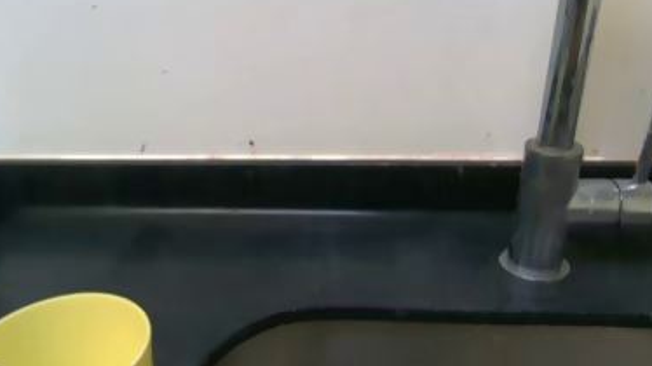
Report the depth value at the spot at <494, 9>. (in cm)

Approx. 41.8 centimetres

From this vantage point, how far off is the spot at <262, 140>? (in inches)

Approx. 18.1 inches

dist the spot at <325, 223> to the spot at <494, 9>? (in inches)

Approx. 7.7 inches

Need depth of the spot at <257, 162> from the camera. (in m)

Approx. 0.448 metres

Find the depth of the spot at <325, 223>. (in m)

Approx. 0.425 metres

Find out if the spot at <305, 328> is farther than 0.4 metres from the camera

Nope

